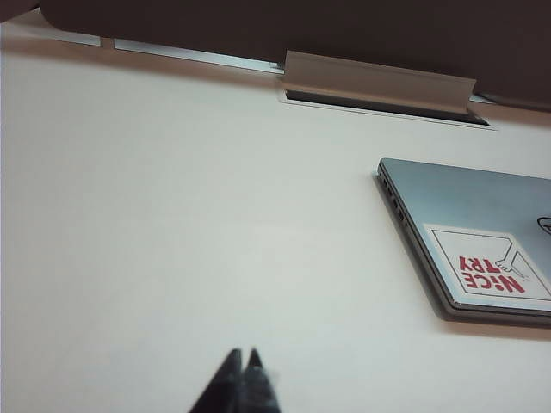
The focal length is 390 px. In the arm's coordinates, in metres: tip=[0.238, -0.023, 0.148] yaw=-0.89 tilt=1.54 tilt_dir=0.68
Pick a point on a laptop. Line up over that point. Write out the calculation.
Laptop: at (477, 225)
Going straight down, the gripper lands: below the picture
Error right in the picture ≈ 0.210 m
Error up in the picture ≈ 0.256 m
Picture right, in the arm's axes = (cos(yaw), sin(yaw)) = (cos(-0.89), sin(-0.89)) = (0.629, -0.777)
Picture up, in the arm's axes = (-sin(yaw), cos(yaw)) = (0.777, 0.629)
Move = error right × picture right + error up × picture up = 0.210 × (0.629, -0.777) + 0.256 × (0.777, 0.629) = (0.331, -0.002) m
Target = tip + move = (0.238, -0.023) + (0.331, -0.002) = (0.569, -0.025) m
Length of the move = √(0.331² + (-0.002)²) = 0.331 m
Lined up before moving (within 0.02 m)? 0.331 ≥ 0.02, so no
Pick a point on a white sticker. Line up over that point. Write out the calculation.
White sticker: at (488, 264)
Going straight down, the gripper lands: below the picture
Error right in the picture ≈ 0.197 m
Error up in the picture ≈ 0.201 m
Picture right, in the arm's axes = (cos(yaw), sin(yaw)) = (cos(-0.89), sin(-0.89)) = (0.629, -0.777)
Picture up, in the arm's axes = (-sin(yaw), cos(yaw)) = (0.777, 0.629)
Move = error right × picture right + error up × picture up = 0.197 × (0.629, -0.777) + 0.201 × (0.777, 0.629) = (0.280, -0.027) m
Target = tip + move = (0.238, -0.023) + (0.280, -0.027) = (0.518, -0.050) m
Length of the move = √(0.280² + (-0.027)²) = 0.281 m
Lined up before moving (within 0.02 m)? 0.281 ≥ 0.02, so no
